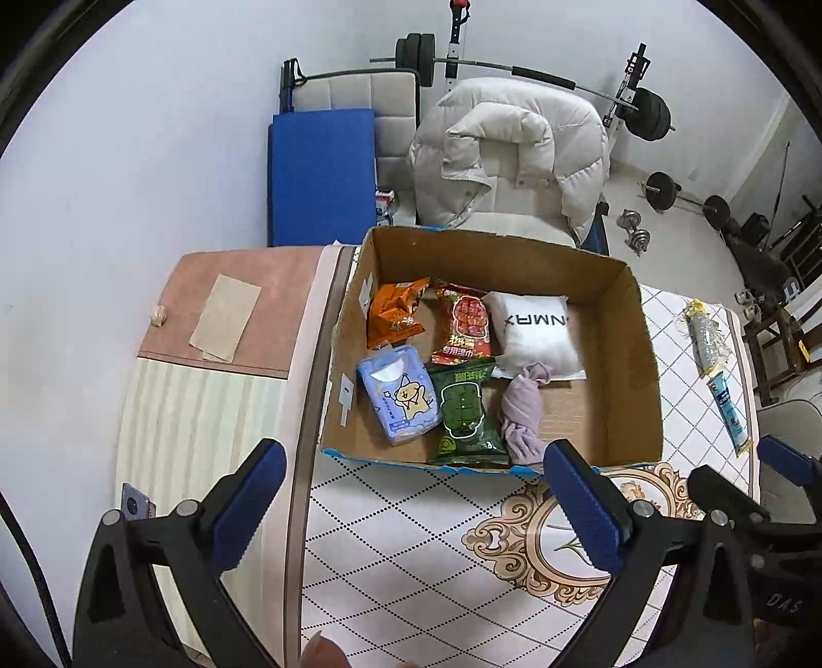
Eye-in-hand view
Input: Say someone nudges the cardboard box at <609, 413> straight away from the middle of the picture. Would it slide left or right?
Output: right
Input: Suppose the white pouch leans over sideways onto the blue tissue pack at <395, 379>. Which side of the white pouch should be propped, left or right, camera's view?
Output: left
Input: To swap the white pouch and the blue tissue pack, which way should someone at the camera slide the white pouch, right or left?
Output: left
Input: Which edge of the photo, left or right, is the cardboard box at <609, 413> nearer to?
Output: right
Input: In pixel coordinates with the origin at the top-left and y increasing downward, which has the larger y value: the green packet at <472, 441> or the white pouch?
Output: the green packet
